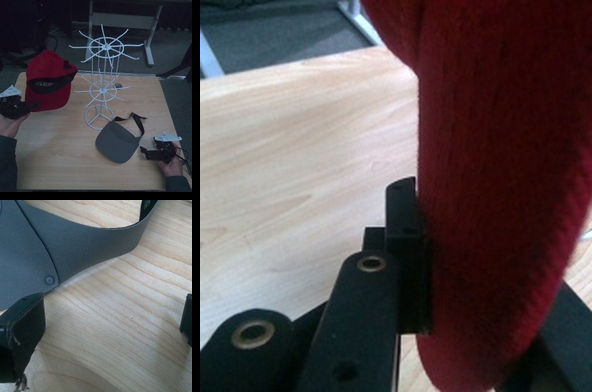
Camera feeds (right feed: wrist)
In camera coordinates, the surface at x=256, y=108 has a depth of 36.5 cm.
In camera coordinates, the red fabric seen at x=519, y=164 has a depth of 5.1 cm.
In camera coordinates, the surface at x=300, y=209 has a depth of 29.5 cm.
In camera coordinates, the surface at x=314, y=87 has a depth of 40.4 cm.
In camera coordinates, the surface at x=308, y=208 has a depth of 29.8 cm.
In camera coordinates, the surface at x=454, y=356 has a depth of 8.1 cm.
